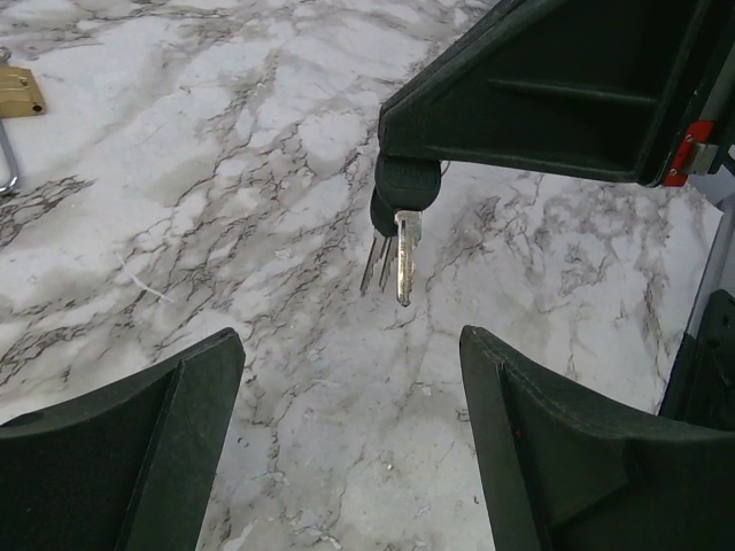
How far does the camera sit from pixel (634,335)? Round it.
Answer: 38 cm
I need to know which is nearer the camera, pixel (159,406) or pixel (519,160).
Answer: Pixel (159,406)
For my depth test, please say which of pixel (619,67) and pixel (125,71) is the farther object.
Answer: Pixel (125,71)
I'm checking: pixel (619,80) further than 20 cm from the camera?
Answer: No
